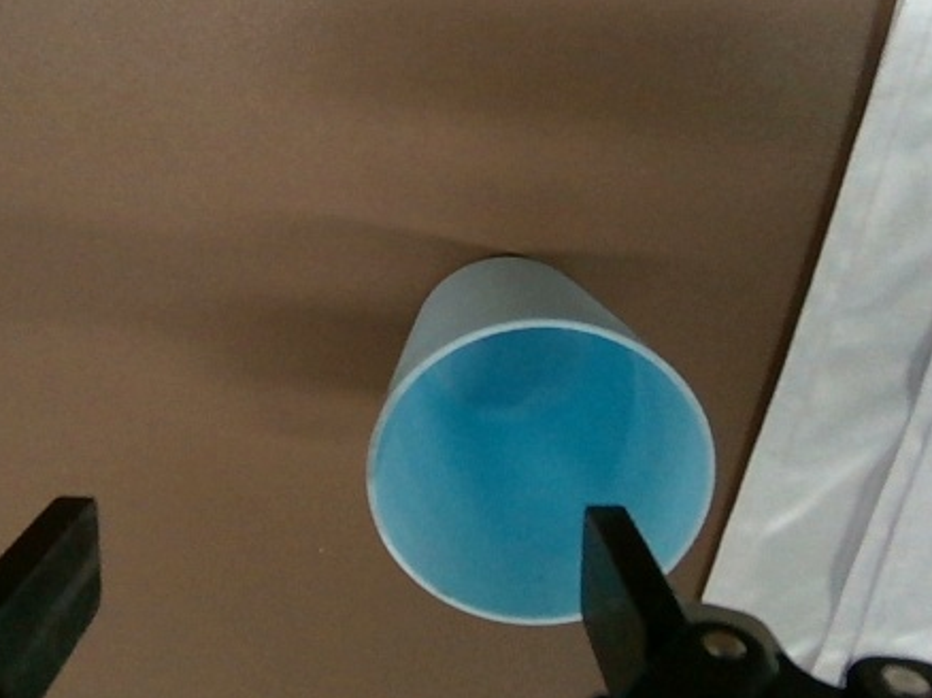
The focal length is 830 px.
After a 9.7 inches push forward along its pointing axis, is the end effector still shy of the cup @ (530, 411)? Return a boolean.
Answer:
False
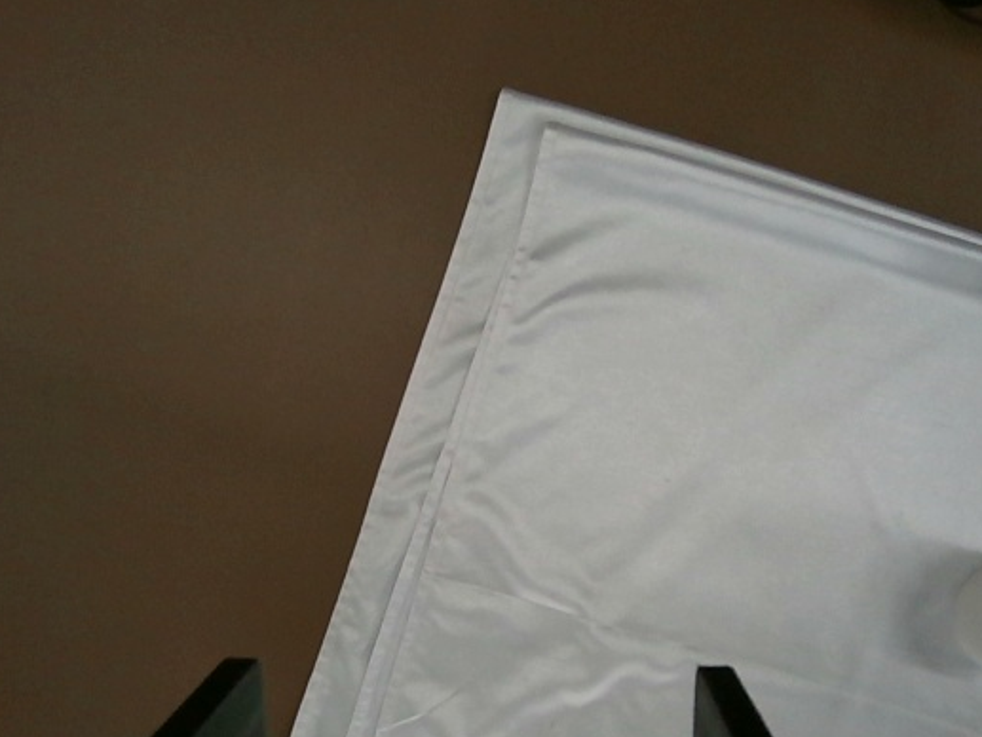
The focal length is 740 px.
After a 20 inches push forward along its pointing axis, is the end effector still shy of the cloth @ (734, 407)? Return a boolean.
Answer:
False
